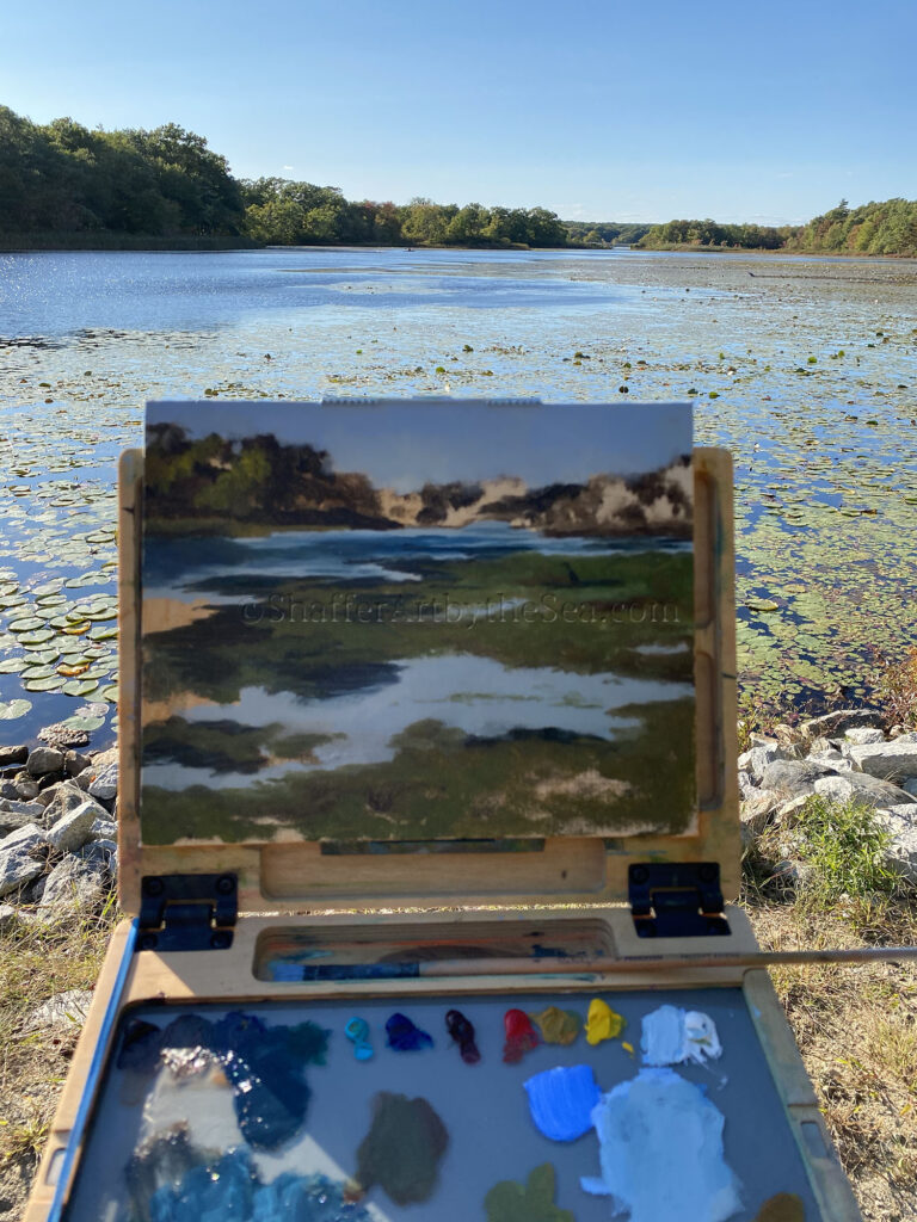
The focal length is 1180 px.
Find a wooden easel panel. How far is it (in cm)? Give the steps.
Position in the image: (448, 859)
Opposite edges: (119, 829), (731, 732)
Span in the image = √((731 - 119)² + (829 - 732)²) = 620 px
Physical span ≈ 30.3 cm
Distance = focal length × physical span / span in the image = 1180 × 30.3 / 620 = 57.7 cm
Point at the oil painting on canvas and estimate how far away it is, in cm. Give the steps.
Position in the image: (414, 621)
Opposite edges: (146, 625), (689, 616)
Span in the image = √((689 - 146)² + (625 - 616)²) = 543 px
Physical span ≈ 26.1 cm
Distance = focal length × physical span / span in the image = 1180 × 26.1 / 543 = 56.7 cm
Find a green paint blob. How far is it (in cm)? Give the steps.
Position in the image: (401, 1149)
Opposite edges: (398, 1204), (406, 1096)
Span in the image = √((406 - 398)² + (1204 - 1096)²) = 108 px
Physical span ≈ 4.4 cm
Distance = focal length × physical span / span in the image = 1180 × 4.4 / 108 = 48.1 cm
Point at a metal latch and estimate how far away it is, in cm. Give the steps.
Position in the image: (188, 912)
Opposite edges: (139, 920), (238, 903)
Span in the image = √((238 - 139)² + (920 - 903)²) = 100 px
Physical span ≈ 4.8 cm
Distance = focal length × physical span / span in the image = 1180 × 4.8 / 100 = 56.6 cm
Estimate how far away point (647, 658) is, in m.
0.57
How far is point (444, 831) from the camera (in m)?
0.56
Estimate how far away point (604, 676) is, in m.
0.57
